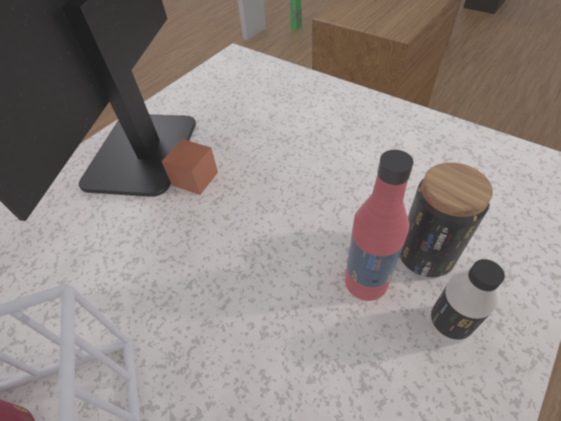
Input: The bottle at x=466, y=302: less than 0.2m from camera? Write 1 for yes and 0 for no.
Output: 0
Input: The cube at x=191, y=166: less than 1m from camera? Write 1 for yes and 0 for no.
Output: 1
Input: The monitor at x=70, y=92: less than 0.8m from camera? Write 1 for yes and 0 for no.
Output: 1
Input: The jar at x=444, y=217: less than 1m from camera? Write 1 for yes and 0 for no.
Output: 1
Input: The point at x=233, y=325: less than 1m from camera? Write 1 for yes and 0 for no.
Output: 1
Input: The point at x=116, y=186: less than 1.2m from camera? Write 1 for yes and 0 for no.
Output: 1
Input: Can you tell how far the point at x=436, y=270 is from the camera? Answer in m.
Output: I'd say 0.490m.
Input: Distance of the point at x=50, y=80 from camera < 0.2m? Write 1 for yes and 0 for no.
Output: 0
